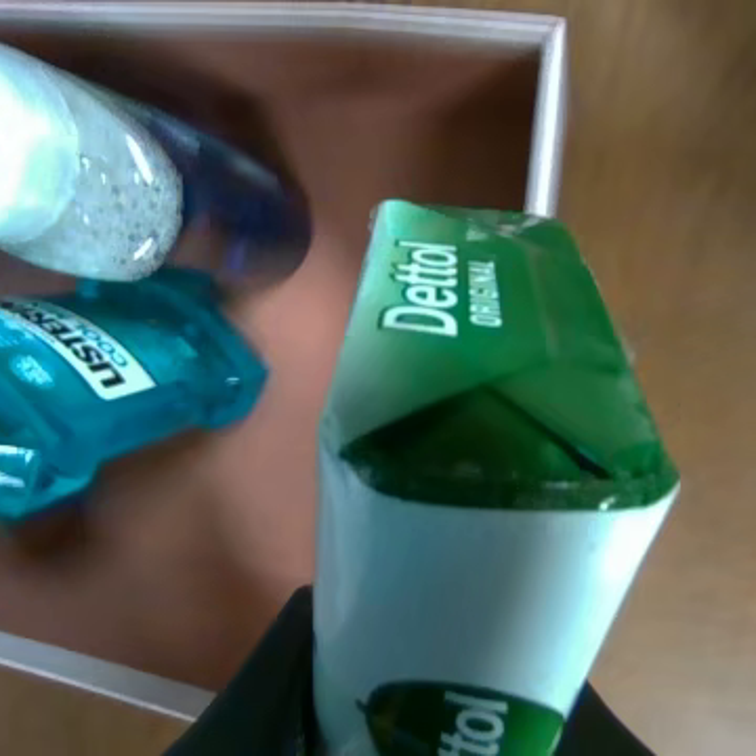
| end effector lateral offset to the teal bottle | 9.7 cm left |
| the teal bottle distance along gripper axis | 7.3 cm |
